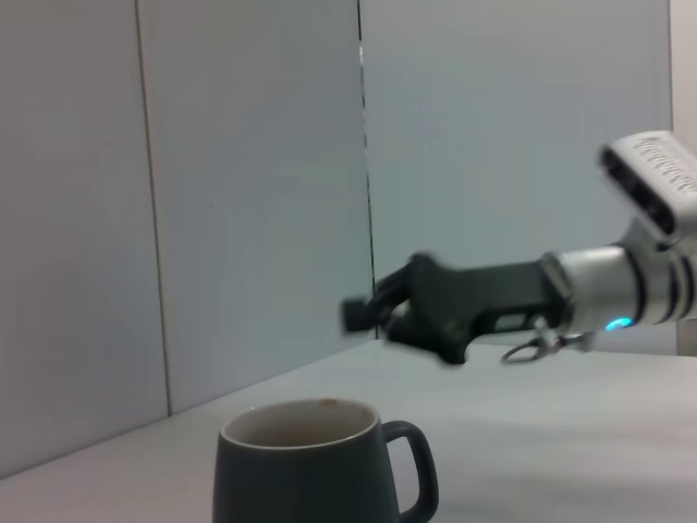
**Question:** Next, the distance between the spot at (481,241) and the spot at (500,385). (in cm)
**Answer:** 24.1 centimeters

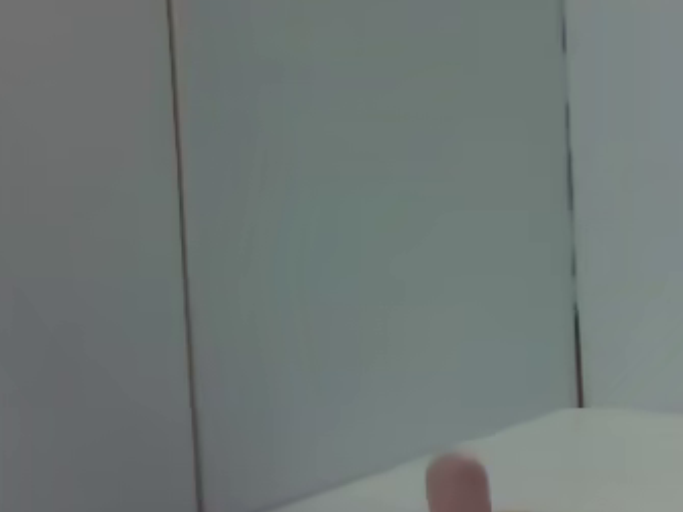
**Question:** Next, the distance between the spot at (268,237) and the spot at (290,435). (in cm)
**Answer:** 11.5 centimeters

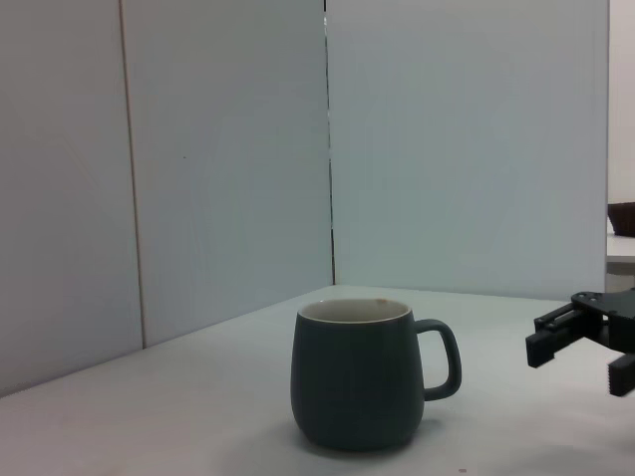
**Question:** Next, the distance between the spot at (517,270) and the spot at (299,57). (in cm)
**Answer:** 42.5 centimeters

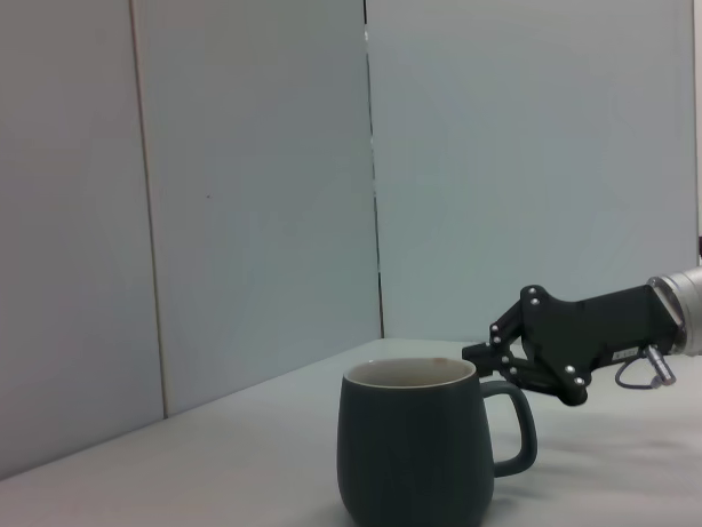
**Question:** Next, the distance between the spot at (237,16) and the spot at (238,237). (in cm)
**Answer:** 22.8 centimeters

